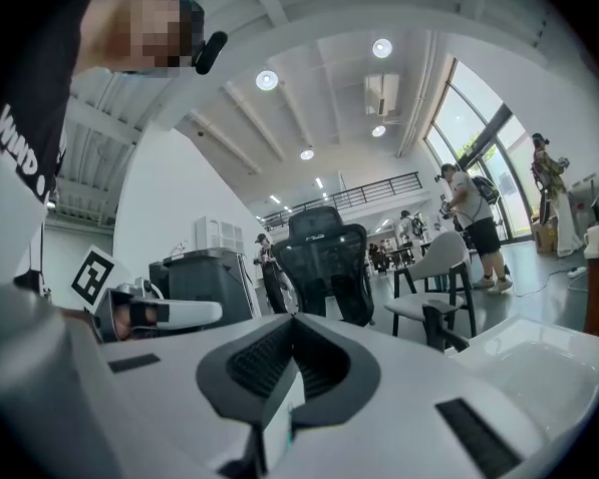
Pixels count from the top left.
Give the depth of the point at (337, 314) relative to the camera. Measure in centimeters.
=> 79.4
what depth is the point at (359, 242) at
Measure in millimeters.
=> 756
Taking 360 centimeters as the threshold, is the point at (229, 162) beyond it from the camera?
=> Yes
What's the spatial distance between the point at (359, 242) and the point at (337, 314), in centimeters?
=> 42.5
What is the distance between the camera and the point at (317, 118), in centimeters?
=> 433.6
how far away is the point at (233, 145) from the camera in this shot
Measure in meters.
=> 4.639
